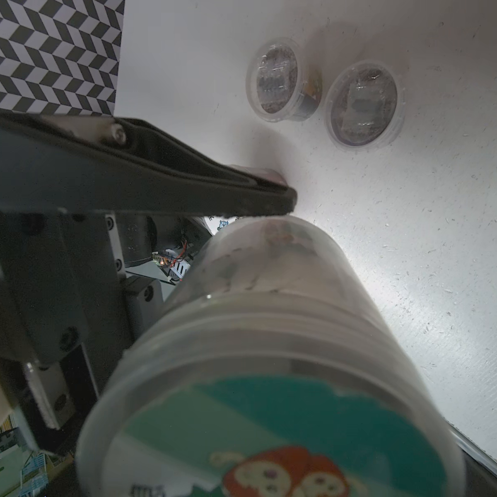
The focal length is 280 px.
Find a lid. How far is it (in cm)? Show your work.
Location: (364, 118)
Opposite edges: (326, 105), (403, 105)
Apparent span = 403 − 326 = 77 px
Real span ≈ 6.2 cm
Depth = focal length × real span ÷ apparent span = 280 × 6.2 ÷ 77 = 22.5 cm
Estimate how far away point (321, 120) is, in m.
0.318
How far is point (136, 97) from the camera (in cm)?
48.3
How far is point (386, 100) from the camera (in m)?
0.230
